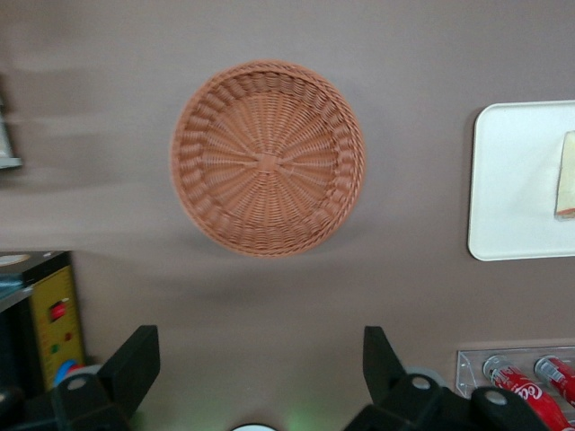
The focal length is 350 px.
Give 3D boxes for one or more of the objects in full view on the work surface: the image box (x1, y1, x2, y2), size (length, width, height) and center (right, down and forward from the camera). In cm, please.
- round wicker basket: [171, 60, 365, 257], [28.1, 28.1, 5.7], [-3.1, -8.2, 54.8] cm

